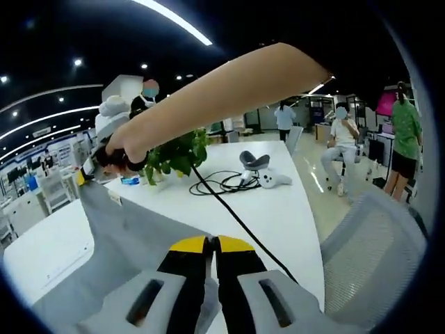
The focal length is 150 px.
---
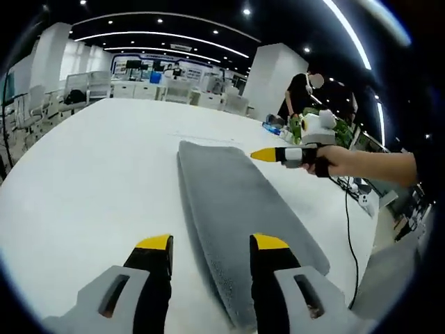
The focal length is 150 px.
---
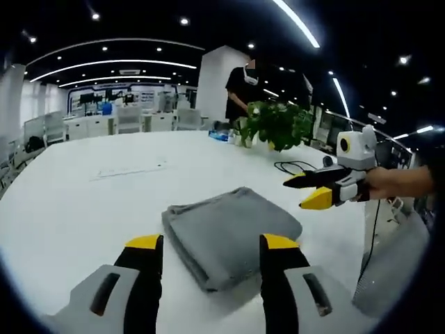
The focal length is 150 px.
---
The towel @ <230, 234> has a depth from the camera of 19.8 cm.
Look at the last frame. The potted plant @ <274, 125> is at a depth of 62.3 cm.
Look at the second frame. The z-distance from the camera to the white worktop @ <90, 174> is 19.2 cm.
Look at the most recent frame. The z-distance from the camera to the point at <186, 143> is 74.7 cm.
